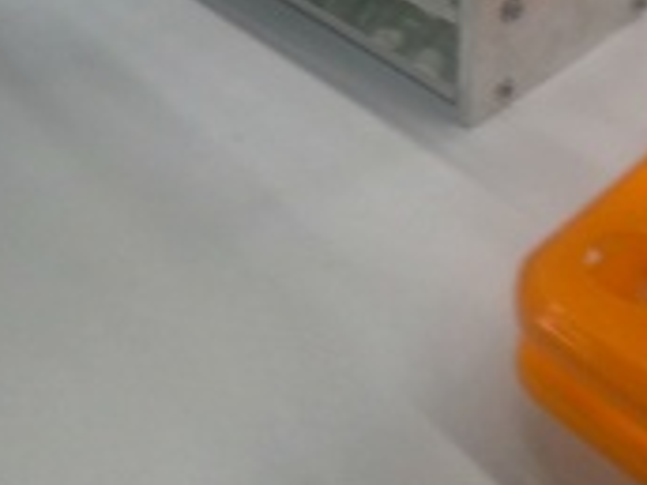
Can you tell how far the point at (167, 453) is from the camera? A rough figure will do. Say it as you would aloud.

eight inches

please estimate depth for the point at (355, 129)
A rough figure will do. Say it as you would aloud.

eleven inches

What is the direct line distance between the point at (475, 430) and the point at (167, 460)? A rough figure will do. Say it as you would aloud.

three inches

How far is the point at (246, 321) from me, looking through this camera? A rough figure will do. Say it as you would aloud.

nine inches

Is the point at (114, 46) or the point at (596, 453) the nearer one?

the point at (596, 453)

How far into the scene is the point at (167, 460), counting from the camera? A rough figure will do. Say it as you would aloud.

eight inches

